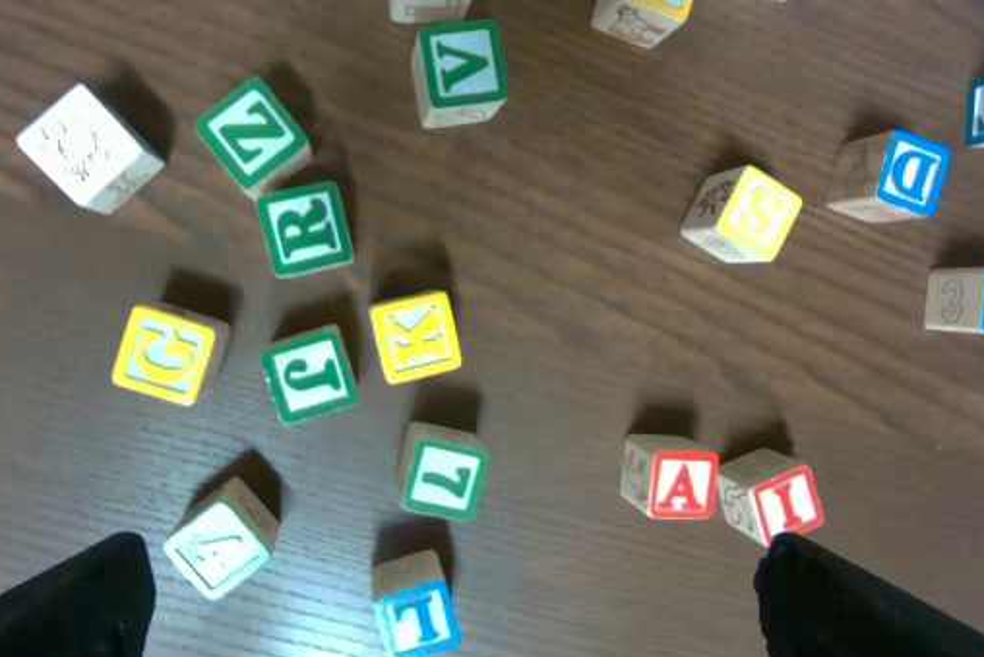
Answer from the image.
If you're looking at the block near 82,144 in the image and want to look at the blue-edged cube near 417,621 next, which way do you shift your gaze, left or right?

Right.

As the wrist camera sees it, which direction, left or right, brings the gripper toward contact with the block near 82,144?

Left.

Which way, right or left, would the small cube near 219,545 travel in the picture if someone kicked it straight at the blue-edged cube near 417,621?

Right.

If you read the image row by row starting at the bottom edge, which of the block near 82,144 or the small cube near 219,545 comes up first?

The small cube.

